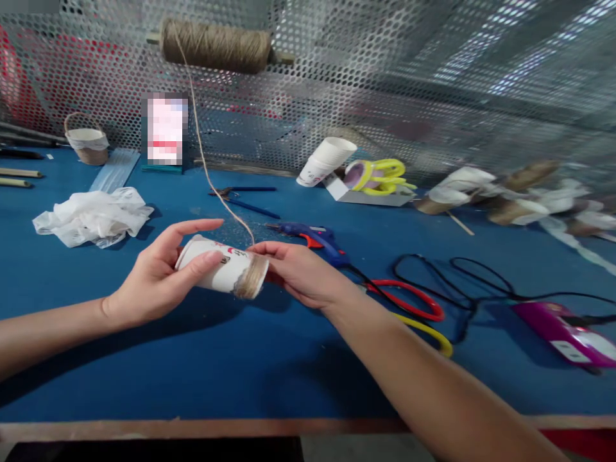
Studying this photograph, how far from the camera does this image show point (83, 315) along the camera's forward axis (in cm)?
10.0

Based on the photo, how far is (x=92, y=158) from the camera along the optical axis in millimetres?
271

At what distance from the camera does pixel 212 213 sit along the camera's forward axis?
1.125ft

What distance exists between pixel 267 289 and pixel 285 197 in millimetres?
298

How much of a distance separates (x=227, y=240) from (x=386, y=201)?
41.4 centimetres

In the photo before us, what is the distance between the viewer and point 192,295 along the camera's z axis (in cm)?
22.3

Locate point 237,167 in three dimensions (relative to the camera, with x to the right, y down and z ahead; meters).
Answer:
(-0.166, -0.220, 0.509)

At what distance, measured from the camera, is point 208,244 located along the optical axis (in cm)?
17.2

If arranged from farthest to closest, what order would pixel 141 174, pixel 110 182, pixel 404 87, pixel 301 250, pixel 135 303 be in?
pixel 404 87 → pixel 141 174 → pixel 110 182 → pixel 301 250 → pixel 135 303

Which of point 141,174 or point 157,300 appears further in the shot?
point 141,174

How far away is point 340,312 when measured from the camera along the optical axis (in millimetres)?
228

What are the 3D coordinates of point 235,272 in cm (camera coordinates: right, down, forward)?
(-5.7, 4.7, 16.7)

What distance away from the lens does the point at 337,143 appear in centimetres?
49.4

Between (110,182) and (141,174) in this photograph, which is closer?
(110,182)

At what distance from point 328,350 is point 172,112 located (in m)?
0.586

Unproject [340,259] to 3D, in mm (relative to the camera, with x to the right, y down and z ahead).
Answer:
(42, 58, 371)

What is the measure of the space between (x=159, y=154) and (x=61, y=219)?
0.823 ft

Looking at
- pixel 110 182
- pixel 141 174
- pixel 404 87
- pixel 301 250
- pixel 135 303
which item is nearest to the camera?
pixel 135 303

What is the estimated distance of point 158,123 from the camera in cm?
32.7

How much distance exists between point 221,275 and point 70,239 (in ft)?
0.770

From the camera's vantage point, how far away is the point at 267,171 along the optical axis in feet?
1.795

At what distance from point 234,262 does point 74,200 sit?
25.9cm
